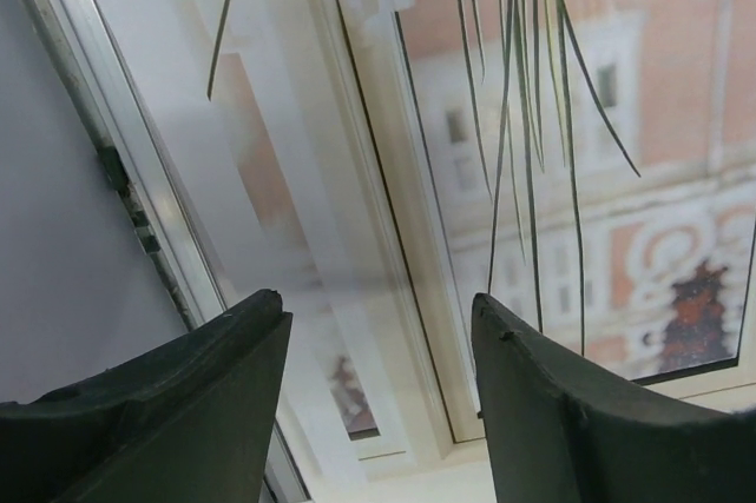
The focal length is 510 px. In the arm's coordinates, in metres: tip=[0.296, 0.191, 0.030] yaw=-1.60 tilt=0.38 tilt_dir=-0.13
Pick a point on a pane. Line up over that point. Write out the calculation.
Pane: at (676, 17)
Where the gripper would land: (375, 260)
Gap right in the image ≈ 0.081 m
Gap up in the image ≈ 0.075 m
Image right, in the arm's axes = (cos(yaw), sin(yaw)) = (cos(-1.60), sin(-1.60)) = (-0.029, -1.000)
Image up, in the arm's axes = (-sin(yaw), cos(yaw)) = (1.000, -0.029)
Move = gap right * image right + gap up * image up = 0.081 * (-0.029, -1.000) + 0.075 * (1.000, -0.029) = (0.073, -0.083) m
Target = tip + move = (0.296, 0.191) + (0.073, -0.083) = (0.369, 0.108) m
Length of the move = sqrt(0.073^2 + (-0.083)^2) = 0.111 m
Already lined up (within 0.02 m)? 0.111 >= 0.02, so no
